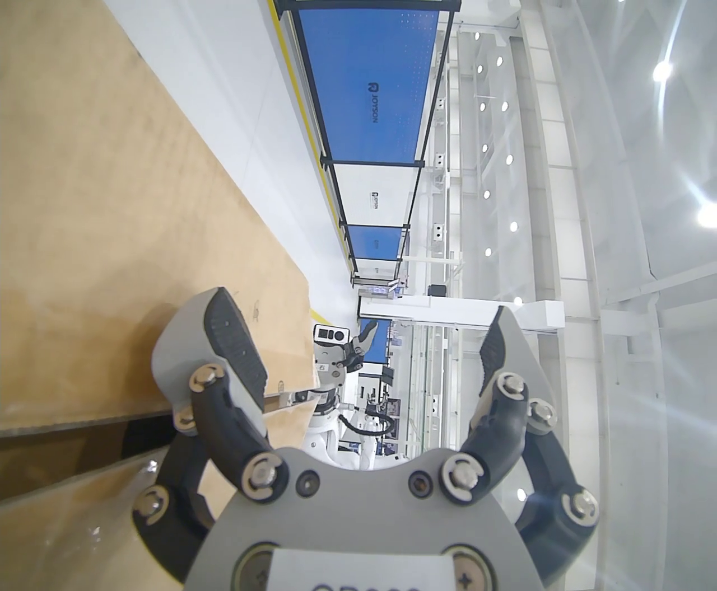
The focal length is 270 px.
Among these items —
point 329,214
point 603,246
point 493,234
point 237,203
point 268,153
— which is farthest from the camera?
point 493,234

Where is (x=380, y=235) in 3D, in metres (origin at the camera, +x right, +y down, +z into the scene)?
(0.269, -1.045, 4.658)

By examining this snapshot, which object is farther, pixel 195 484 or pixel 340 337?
pixel 340 337

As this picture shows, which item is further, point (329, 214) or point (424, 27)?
point (329, 214)

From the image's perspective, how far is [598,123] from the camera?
180.97 inches

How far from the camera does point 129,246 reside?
8.4 cm

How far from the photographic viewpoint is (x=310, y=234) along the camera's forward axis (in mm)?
2988

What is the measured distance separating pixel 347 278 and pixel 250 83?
4.410 meters

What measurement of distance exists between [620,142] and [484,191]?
2979mm

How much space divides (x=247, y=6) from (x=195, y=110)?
2.604 feet

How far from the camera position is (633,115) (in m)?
3.851

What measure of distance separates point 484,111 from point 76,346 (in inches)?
347.29

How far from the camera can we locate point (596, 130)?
467.0cm

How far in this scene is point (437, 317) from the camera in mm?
6709

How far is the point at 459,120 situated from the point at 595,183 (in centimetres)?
369.1

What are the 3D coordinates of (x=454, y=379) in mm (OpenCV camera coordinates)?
(2467, 2309, 7375)

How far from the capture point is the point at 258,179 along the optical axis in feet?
5.659

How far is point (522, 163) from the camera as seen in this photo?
19.905ft

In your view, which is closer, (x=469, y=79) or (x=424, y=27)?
(x=424, y=27)

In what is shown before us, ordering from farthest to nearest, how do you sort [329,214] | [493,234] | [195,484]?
[493,234]
[329,214]
[195,484]

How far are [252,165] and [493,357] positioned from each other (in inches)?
75.10

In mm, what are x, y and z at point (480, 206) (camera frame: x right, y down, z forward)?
(3015, -2349, 6947)

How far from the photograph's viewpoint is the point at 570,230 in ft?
17.439
